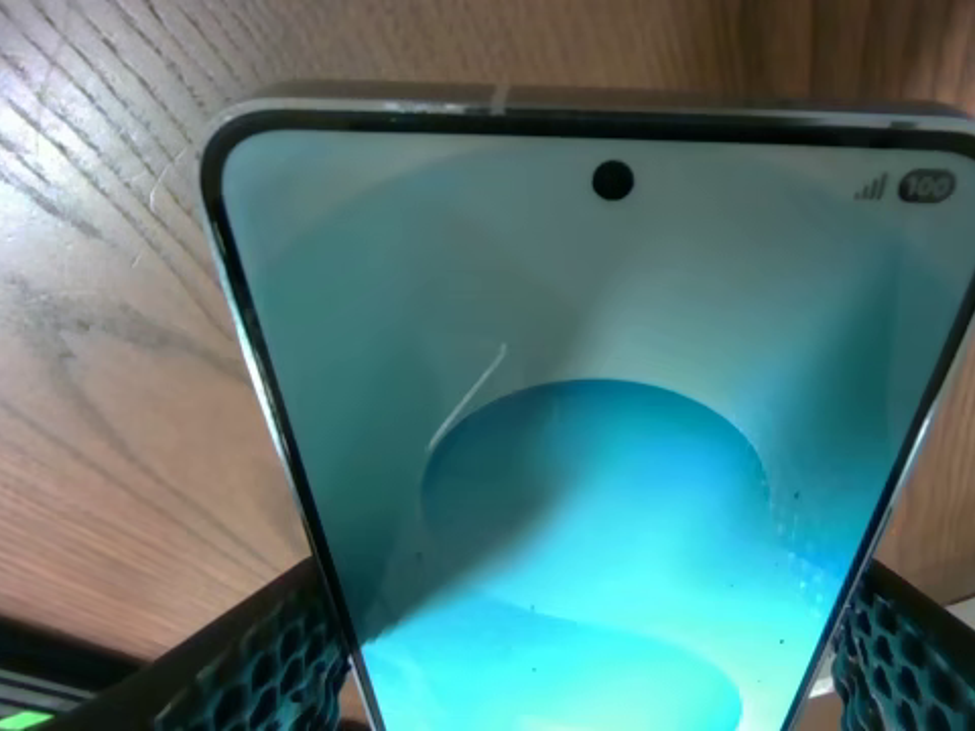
### where's the phone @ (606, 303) from the tool tip, lateral vertical and depth
A rough figure will do. Answer in a sentence.
It needs 3 millimeters right, 49 millimeters up and 10 millimeters back.

